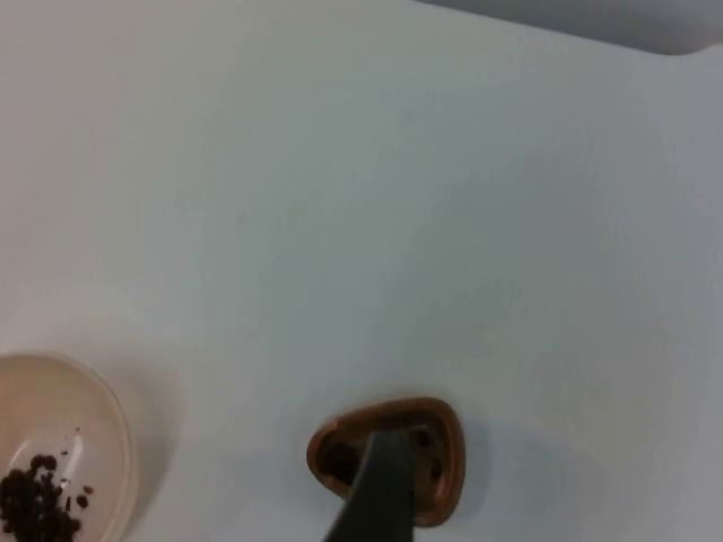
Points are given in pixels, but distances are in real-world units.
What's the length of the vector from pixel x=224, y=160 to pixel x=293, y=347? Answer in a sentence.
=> It comes to 0.165 m.
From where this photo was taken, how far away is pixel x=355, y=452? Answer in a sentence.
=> Pixel x=355, y=452 sits about 0.434 m away.
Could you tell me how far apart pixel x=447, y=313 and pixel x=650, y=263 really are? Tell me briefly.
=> 0.141 m
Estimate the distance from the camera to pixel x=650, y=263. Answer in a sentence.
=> I'd say 0.472 m.
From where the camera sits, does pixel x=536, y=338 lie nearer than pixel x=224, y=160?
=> Yes
